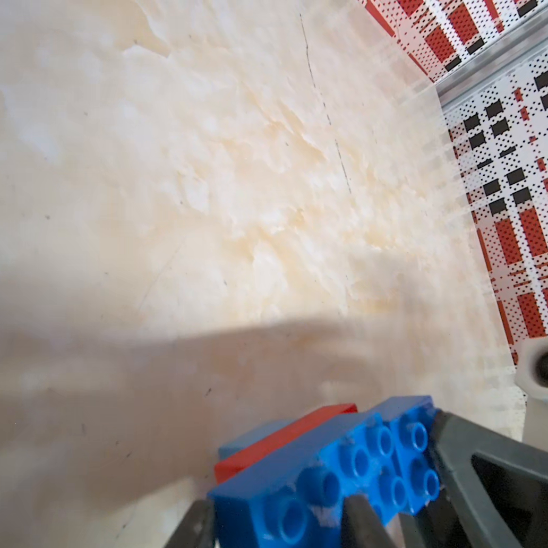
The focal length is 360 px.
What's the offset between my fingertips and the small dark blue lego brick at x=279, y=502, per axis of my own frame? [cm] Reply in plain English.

In the end effector's own frame, reaching the small dark blue lego brick at x=279, y=502 takes a move of 0.1 cm right, 1.1 cm up and 0.5 cm back.

